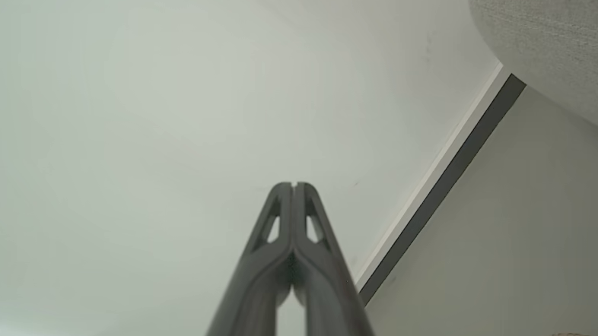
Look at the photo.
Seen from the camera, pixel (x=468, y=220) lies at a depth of 28.0 in.
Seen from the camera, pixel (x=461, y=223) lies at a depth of 28.5 in.
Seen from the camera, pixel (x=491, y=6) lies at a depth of 12.6 in.
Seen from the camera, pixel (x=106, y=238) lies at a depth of 30.4 in.
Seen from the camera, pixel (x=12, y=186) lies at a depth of 27.2 in.
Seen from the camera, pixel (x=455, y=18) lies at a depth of 23.6 in.
